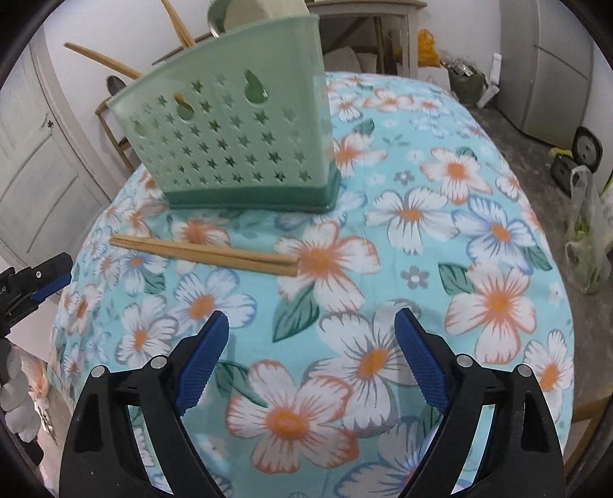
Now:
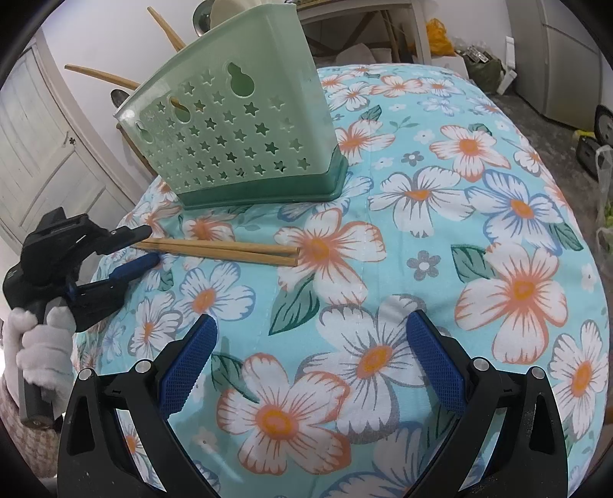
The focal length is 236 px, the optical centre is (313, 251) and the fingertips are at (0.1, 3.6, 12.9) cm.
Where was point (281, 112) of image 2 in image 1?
[292, 125]
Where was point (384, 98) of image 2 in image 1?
[377, 113]
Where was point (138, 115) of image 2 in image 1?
[135, 107]
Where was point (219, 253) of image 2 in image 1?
[214, 258]
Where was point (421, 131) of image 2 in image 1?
[412, 151]
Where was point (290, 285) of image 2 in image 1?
[291, 295]
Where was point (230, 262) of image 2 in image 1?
[226, 268]
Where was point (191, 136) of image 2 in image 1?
[191, 136]
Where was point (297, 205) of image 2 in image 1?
[293, 215]
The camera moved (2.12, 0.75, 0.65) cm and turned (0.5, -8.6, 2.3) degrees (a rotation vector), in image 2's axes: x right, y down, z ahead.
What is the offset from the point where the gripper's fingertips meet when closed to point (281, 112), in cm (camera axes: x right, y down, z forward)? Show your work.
In image 1: (292, 125)
Lens distortion: large, but it mostly cancels out here
With the camera's turn undone = (292, 125) rotated by (-0.5, 8.6, -2.3) degrees = (323, 128)
Parallax in x = 323 - 281 = 42 px
Pixels from centre = 323 - 313 = 10 px
Depth = (focal length * move right - pixels from centre * move ahead) / parallax = (236 * 2.12 - 10 * 0.65) / 42 = (500.32 - 6.5) / 42 = 493.82 / 42 = 11.8 cm
Right of the camera ≈ -1.8 cm
Down from the camera ≈ -8.0 cm
Offset = (right, down, depth) - fingertips = (-1.8, -8.0, 11.8) - (0.1, 3.6, 12.9) = (-1.9, -11.6, -1.1) cm
Would the fingertips close on that exact spot? no
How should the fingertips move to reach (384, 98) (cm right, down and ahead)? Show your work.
In image 1: (377, 113)
Lens distortion: too large to triangulate
Depth by eye ≈ 20.5 cm
Right of the camera ≈ 7.7 cm
Down from the camera ≈ -16.4 cm
Offset = (right, down, depth) - fingertips = (7.7, -16.4, 20.5) - (0.1, 3.6, 12.9) = (7.6, -20.0, 7.6) cm
Would the fingertips close on that exact spot? no
